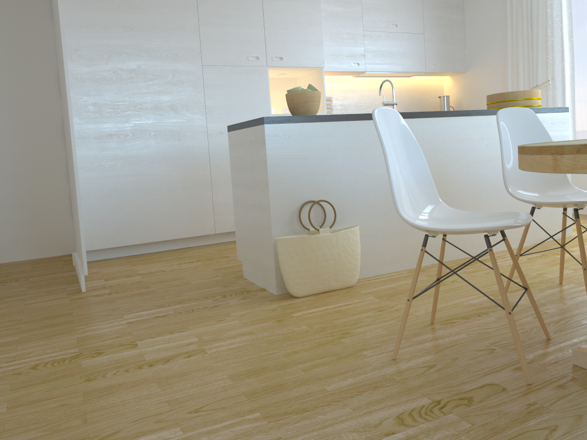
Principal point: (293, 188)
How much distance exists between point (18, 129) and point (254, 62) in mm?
2077

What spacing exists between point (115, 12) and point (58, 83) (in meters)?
0.88

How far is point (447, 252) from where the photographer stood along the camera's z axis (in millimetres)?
3223

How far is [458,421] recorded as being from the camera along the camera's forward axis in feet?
4.47

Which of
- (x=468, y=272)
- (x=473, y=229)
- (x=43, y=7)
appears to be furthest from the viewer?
(x=43, y=7)

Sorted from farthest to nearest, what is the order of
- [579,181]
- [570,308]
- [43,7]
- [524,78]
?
1. [524,78]
2. [579,181]
3. [43,7]
4. [570,308]

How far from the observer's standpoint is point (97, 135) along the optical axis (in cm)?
397

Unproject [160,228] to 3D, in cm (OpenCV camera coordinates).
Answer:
(-111, 33, 421)

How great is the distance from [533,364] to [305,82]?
3.93 meters

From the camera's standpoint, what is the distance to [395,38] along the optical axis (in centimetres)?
543

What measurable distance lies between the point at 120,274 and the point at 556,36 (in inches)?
172

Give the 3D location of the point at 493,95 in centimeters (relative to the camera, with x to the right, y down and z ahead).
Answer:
(148, -68, 374)

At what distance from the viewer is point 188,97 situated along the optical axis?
4282 millimetres

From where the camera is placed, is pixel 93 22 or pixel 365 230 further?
pixel 93 22

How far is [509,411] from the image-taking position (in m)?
1.40

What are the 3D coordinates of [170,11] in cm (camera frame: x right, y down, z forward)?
(-102, -146, 419)

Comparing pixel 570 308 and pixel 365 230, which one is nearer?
pixel 570 308

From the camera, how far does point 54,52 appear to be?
437 centimetres

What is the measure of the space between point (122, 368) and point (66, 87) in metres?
1.83

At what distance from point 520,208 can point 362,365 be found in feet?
7.34

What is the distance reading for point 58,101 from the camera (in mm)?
4394

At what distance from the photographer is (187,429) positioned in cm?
142

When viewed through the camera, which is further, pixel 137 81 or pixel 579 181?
pixel 579 181
